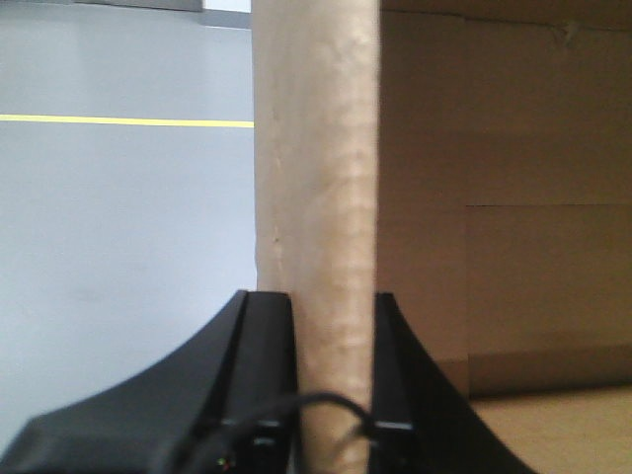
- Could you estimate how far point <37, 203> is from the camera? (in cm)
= 158.5
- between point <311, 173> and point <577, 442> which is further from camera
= point <577, 442>
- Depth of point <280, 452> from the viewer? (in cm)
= 7.9
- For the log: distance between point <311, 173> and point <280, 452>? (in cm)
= 4.8
